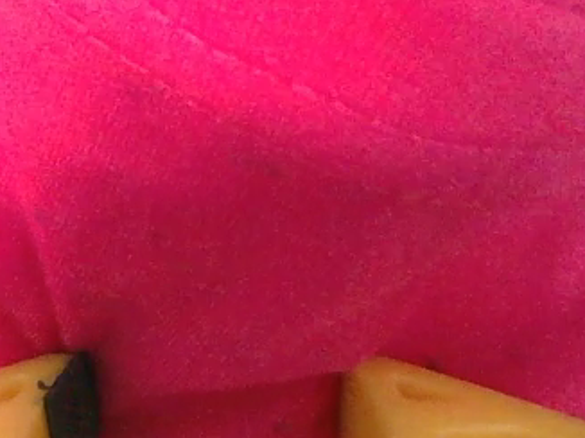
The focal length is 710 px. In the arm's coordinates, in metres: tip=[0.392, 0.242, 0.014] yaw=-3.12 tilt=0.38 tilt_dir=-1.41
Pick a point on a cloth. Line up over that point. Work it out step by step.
Cloth: at (228, 42)
Where the gripper would land: (211, 389)
Offset right in the picture ~ 0.003 m
Offset up in the picture ~ 0.044 m
Picture right, in the arm's axes = (cos(yaw), sin(yaw)) = (cos(-3.12), sin(-3.12)) = (-1.000, -0.022)
Picture up, in the arm's axes = (-sin(yaw), cos(yaw)) = (0.022, -1.000)
Move = offset right * picture right + offset up * picture up = 0.003 * (-1.000, -0.022) + 0.044 * (0.022, -1.000) = (-0.002, -0.044) m
New position = tip + move = (0.392, 0.242) + (-0.002, -0.044) = (0.390, 0.198) m
Length of the move = sqrt((-0.002)**2 + (-0.044)**2) = 0.044 m
Lined up to begin with (within 0.02 m)? 0.044 >= 0.02, so no
